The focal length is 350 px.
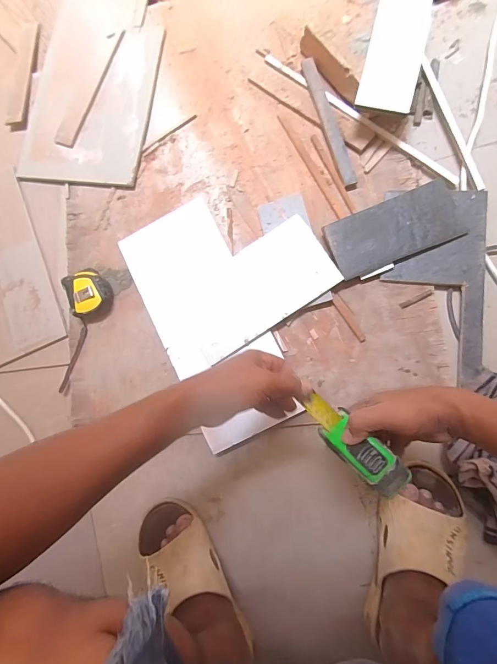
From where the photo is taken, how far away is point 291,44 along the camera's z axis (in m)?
0.63

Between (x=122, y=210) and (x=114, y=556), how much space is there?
0.59 metres

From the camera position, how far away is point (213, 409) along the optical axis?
1.109 ft

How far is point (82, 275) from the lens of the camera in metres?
0.60

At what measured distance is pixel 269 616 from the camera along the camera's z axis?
0.52 meters

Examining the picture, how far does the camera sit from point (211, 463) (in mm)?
565

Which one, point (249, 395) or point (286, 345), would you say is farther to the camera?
point (286, 345)

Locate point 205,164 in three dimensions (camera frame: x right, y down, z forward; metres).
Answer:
(-0.075, -0.295, 0.620)

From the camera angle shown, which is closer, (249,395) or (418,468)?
(249,395)

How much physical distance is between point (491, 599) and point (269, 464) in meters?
0.36

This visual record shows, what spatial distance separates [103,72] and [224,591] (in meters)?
0.89

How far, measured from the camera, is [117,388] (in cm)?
59.3

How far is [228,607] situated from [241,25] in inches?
37.03

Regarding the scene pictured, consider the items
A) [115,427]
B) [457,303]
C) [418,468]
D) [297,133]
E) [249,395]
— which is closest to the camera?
[115,427]

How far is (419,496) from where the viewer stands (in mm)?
486

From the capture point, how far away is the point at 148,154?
636mm

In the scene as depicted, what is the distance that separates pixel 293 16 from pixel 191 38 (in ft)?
0.62

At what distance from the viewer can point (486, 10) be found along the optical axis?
1.973ft

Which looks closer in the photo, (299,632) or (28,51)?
(299,632)

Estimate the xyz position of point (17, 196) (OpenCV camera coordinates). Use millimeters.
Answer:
(-439, -257, 669)

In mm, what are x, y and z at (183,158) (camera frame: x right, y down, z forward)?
(-116, -310, 628)

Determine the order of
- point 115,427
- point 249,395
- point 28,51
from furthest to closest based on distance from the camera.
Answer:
point 28,51 → point 249,395 → point 115,427

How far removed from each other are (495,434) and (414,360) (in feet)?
0.78
